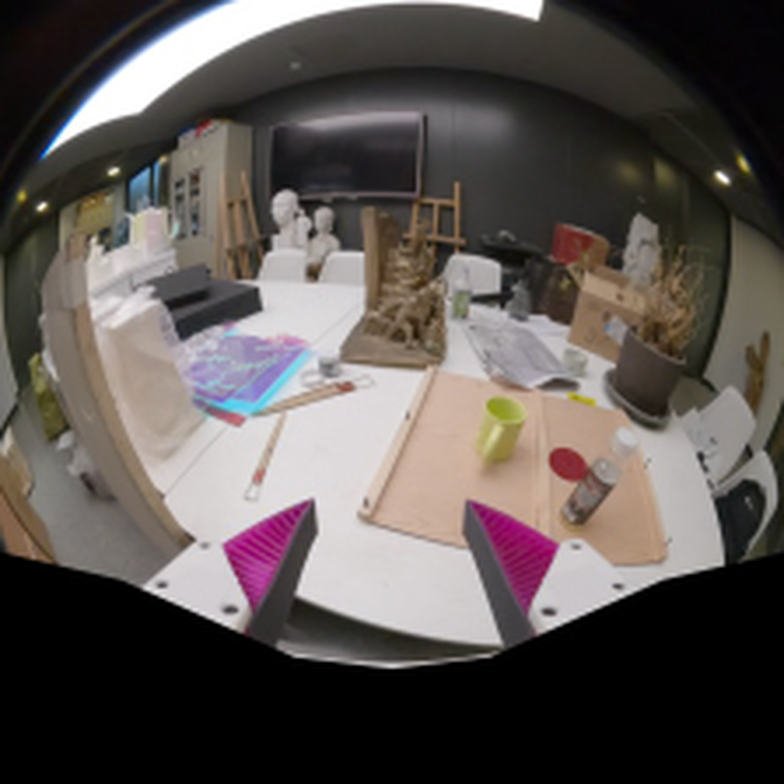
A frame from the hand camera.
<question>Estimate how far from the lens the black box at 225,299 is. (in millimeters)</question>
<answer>approx. 948 mm</answer>
